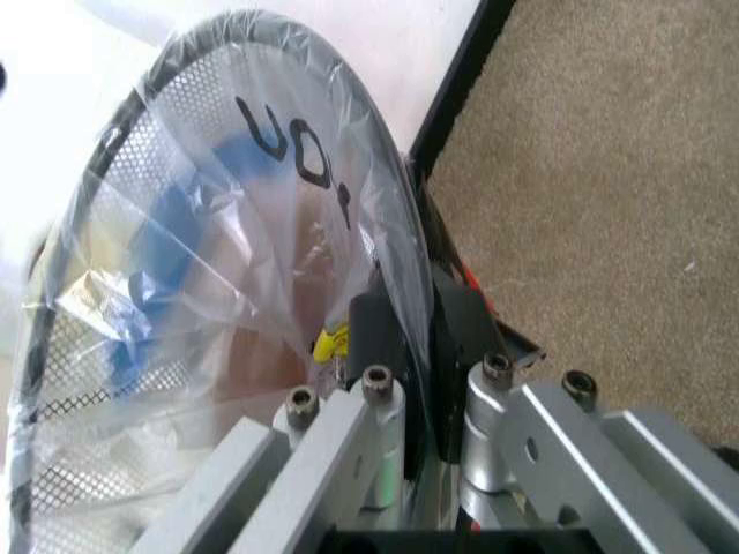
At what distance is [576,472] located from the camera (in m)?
0.07

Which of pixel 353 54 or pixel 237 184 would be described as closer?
pixel 237 184

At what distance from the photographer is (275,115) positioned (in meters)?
0.16

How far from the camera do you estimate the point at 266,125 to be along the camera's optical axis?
0.529 feet

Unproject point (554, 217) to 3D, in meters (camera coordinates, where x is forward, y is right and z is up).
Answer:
(0.412, 0.209, 0.053)

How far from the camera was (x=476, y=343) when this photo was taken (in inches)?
3.97

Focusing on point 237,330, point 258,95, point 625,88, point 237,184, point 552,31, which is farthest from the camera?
point 552,31

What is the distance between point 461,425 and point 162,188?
173mm

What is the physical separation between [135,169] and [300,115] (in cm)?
10.1

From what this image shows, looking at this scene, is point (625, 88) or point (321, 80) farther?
point (625, 88)

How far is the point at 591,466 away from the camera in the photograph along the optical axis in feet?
0.21

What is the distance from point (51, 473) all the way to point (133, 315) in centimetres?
6.5

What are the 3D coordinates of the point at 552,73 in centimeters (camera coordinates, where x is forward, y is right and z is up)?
(43.6, 21.9, 18.3)

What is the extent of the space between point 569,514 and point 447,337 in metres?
0.04

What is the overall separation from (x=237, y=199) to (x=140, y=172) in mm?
51

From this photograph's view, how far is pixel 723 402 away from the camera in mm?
302

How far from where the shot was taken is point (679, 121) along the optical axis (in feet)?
1.15

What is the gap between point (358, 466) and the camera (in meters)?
0.08

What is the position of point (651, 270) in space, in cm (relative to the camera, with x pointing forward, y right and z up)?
(34.8, 26.8, 0.7)

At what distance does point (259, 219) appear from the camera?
0.19 meters

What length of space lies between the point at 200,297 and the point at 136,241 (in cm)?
3.8

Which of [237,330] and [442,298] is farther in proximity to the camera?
[237,330]

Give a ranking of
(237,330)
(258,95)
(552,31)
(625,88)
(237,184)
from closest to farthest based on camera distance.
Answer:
1. (258,95)
2. (237,184)
3. (237,330)
4. (625,88)
5. (552,31)
